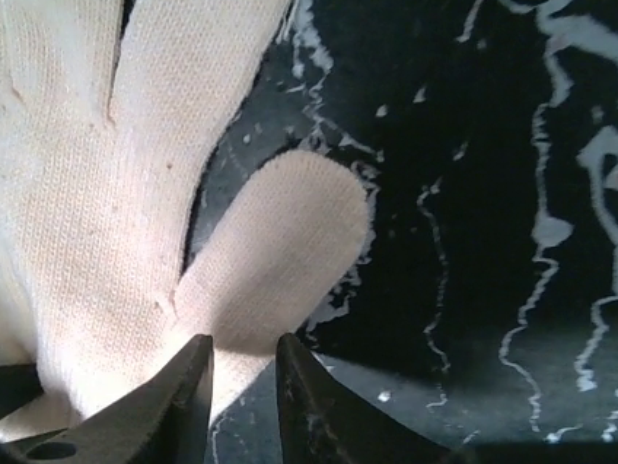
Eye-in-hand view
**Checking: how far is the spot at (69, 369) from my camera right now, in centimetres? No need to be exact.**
The camera is separated from the spot at (69, 369) by 17 centimetres.

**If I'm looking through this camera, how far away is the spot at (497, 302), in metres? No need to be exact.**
The spot at (497, 302) is at a depth of 0.13 metres.

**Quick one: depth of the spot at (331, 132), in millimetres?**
In this image, the depth of the spot at (331, 132) is roughly 129 millimetres.

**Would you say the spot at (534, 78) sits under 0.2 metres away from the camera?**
yes

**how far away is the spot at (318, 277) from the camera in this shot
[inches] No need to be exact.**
The depth of the spot at (318, 277) is 6 inches.

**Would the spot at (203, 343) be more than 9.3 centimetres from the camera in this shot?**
yes

